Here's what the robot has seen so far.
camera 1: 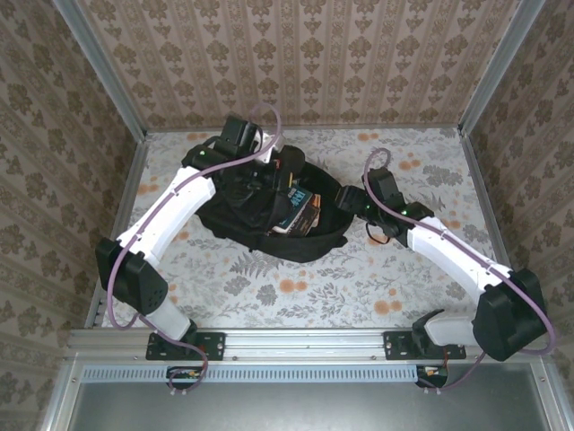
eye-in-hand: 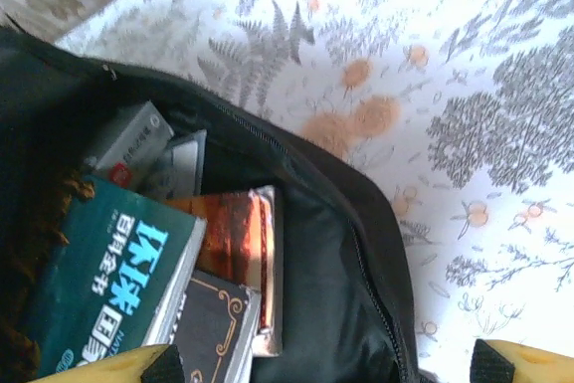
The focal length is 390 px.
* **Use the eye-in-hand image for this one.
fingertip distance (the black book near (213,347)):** 14.3 centimeters
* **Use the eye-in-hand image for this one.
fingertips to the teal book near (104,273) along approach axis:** 12.9 centimeters
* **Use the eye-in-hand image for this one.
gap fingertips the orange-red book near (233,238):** 17.2 centimeters
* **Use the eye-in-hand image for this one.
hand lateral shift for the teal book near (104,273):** 13.2 centimeters to the left
